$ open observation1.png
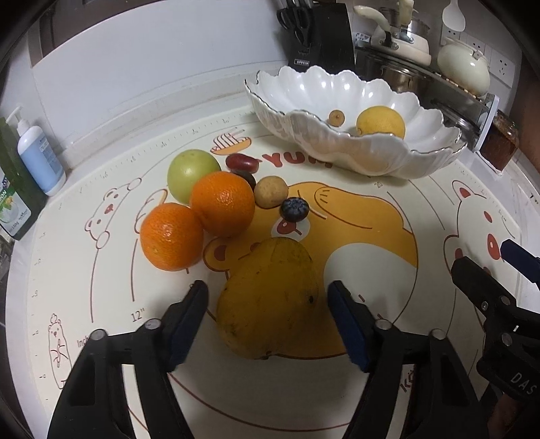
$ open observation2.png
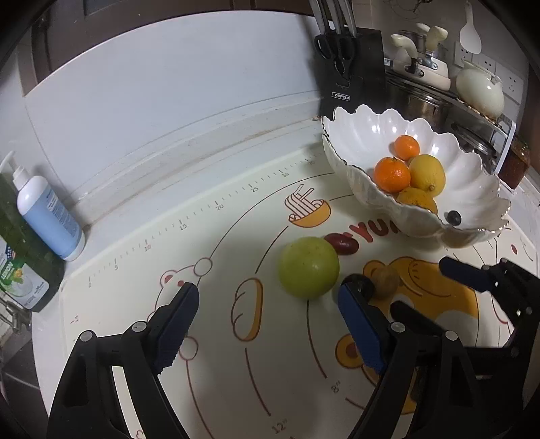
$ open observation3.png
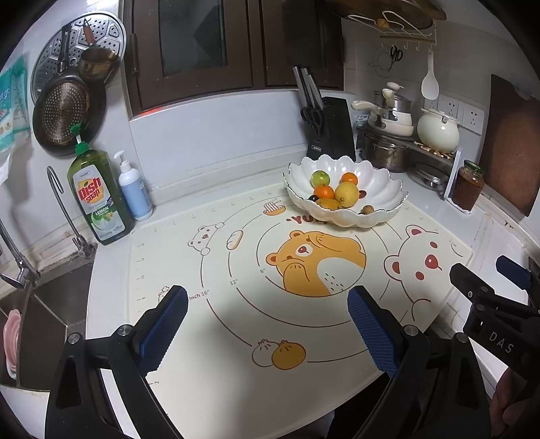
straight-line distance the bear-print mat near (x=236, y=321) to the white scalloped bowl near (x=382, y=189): 45 cm
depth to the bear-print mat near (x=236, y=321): 26 cm
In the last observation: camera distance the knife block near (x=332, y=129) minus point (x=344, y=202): 12 cm
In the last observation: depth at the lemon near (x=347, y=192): 41 cm
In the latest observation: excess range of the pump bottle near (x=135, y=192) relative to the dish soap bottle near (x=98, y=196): 8 cm
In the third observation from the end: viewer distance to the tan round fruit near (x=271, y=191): 16 cm
